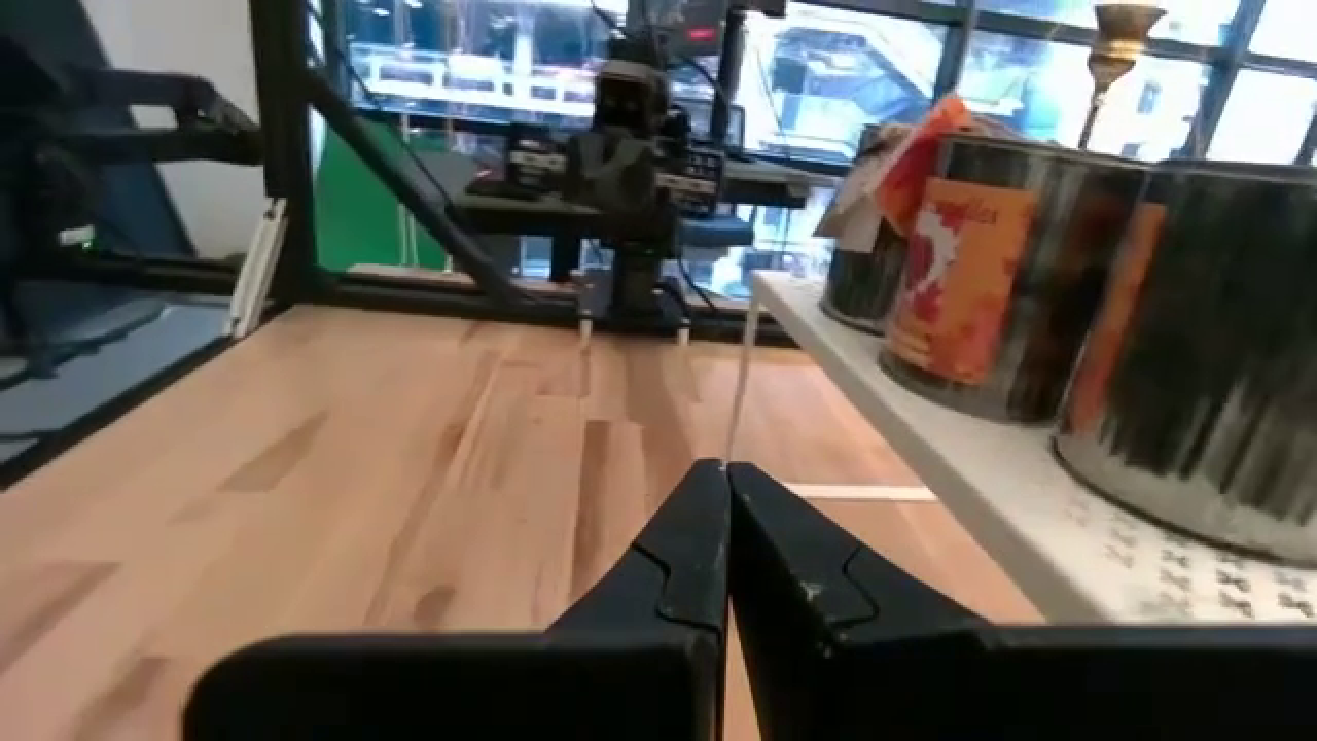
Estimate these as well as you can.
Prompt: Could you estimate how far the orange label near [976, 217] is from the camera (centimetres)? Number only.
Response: 22.1

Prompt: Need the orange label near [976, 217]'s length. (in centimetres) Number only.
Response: 6.6

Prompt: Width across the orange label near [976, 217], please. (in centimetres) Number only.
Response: 3.8

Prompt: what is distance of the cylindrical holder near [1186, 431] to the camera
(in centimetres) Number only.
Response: 17.0

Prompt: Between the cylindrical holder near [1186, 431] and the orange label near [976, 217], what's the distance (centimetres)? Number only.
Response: 9.0

